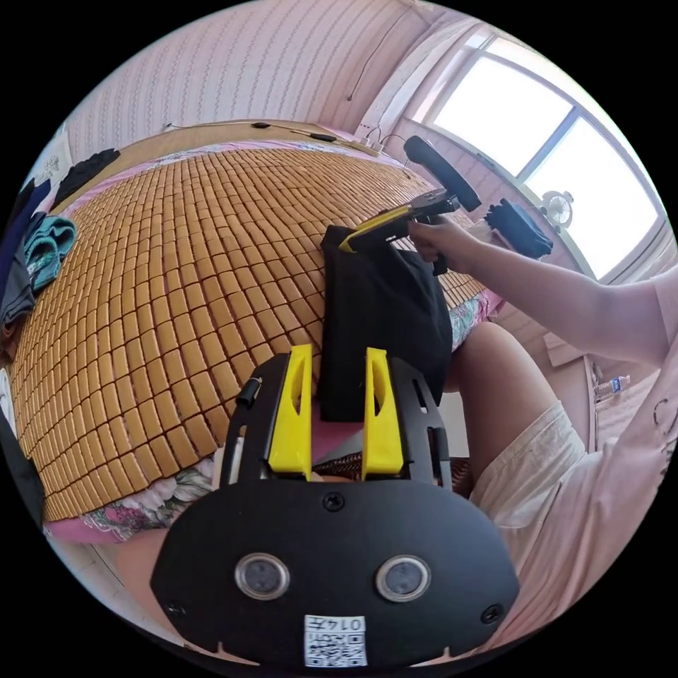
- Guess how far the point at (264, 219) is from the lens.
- 0.35 m
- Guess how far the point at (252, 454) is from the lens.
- 0.06 m
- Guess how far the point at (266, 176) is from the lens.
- 0.43 m
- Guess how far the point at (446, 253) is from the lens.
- 0.26 m
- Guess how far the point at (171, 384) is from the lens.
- 0.18 m
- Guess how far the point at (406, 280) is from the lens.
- 0.37 m
